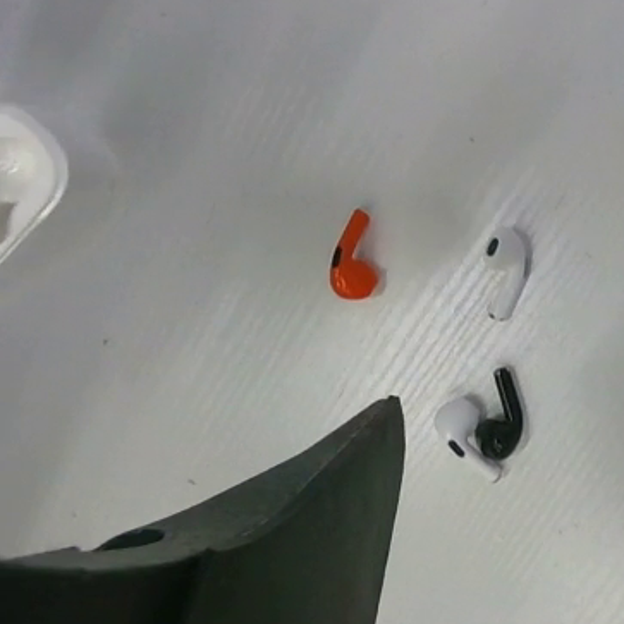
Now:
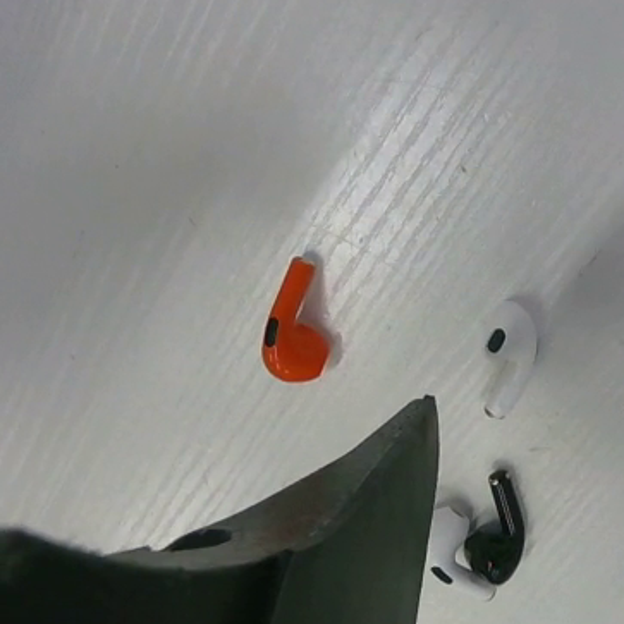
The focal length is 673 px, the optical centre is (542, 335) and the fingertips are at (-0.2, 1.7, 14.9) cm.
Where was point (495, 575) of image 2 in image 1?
[500, 448]
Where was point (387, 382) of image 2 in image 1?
[416, 301]
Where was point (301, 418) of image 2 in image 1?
[355, 329]
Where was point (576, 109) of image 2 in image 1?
[545, 90]
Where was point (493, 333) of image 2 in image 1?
[491, 242]
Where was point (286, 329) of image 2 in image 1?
[347, 257]
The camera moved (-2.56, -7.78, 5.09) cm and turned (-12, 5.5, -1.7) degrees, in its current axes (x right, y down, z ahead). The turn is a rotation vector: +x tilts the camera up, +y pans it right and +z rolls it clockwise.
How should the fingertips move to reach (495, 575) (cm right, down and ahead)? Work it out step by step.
Same point in image 1: (500, 448)
Lens distortion: small
Without the rotation = (500, 448) rotated by (12, -5.5, 1.7) degrees = (434, 304)
Parallax in y = 304 − 575 = -271 px
Pixels from centre = 304 − 335 = -31 px
Depth = (focal length × move down − pixels from centre × move ahead) ÷ parallax = (673 × (-7.78) − (-31) × 5.09) ÷ (-271) = (-5235.94 − (-157.79)) ÷ (-271) = -5078.15 ÷ (-271) = 18.7 cm
Right of the camera = (x − centre x) × depth ÷ focal length = (495 − 542) × 18.7 ÷ 673 = -1.3 cm
Down from the camera = (y − centre y) × depth ÷ focal length = (575 − 335) × 18.7 ÷ 673 = 6.7 cm
Offset = (right, down, depth) − fingertips = (-1.3, 6.7, 18.7) − (-0.2, 1.7, 14.9) = (-1.1, 5.0, 3.8) cm
If I closed now, would that point be between the fingertips? no
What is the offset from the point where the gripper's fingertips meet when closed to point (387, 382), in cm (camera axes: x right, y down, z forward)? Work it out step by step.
Same point in image 1: (416, 301)
Lens distortion: small
Without the rotation = (416, 301) rotated by (12, -5.5, 1.7) degrees = (345, 148)
Parallax in y = 148 − 382 = -234 px
Pixels from centre = 148 − 335 = -187 px
Depth = (focal length × move down − pixels from centre × move ahead) ÷ parallax = (673 × (-7.78) − (-187) × 5.09) ÷ (-234) = (-5235.94 − (-951.83)) ÷ (-234) = -4284.11 ÷ (-234) = 18.3 cm
Right of the camera = (x − centre x) × depth ÷ focal length = (387 − 542) × 18.3 ÷ 673 = -4.2 cm
Down from the camera = (y − centre y) × depth ÷ focal length = (382 − 335) × 18.3 ÷ 673 = 1.3 cm
Offset = (right, down, depth) − fingertips = (-4.2, 1.3, 18.3) − (-0.2, 1.7, 14.9) = (-4.0, -0.4, 3.4) cm
If I closed now, would that point be between the fingertips? no
